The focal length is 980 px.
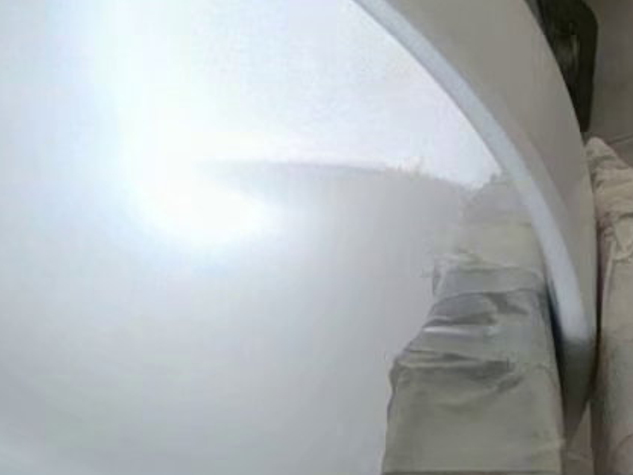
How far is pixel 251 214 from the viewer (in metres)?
0.196

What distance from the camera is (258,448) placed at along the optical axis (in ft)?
0.634

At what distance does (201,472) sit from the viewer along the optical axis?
0.641 feet

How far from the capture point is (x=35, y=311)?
0.201m

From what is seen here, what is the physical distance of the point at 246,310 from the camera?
19.9 cm

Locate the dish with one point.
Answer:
[14,152]

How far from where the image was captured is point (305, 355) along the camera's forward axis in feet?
0.637
